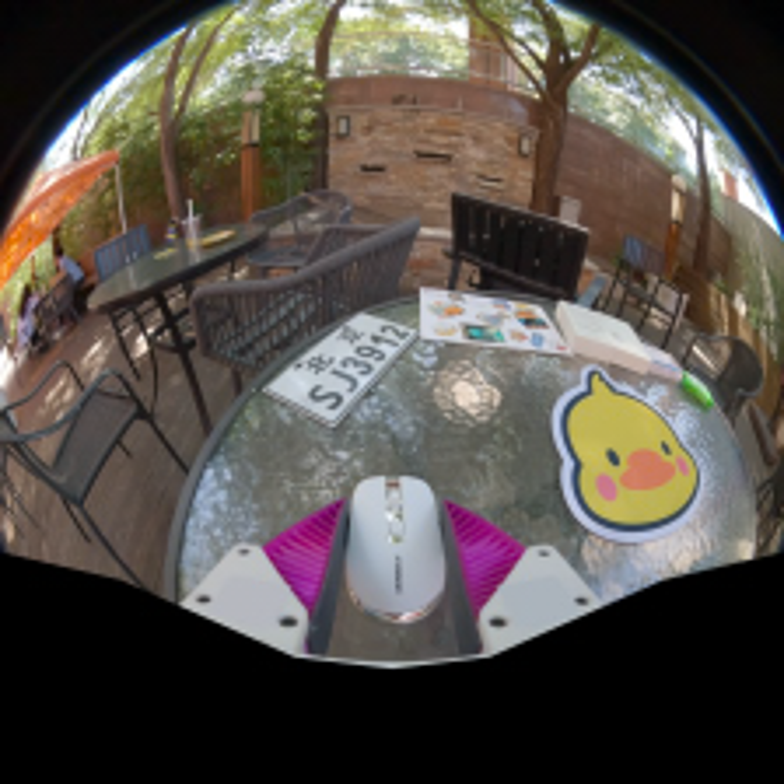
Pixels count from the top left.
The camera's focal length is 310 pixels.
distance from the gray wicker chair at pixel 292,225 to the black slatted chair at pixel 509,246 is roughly 164.6 centimetres
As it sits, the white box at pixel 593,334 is 2.8 centimetres tall.
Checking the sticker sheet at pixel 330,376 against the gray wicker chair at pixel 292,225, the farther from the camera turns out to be the gray wicker chair.
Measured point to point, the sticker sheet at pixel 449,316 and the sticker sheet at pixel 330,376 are 19.6 centimetres apart.
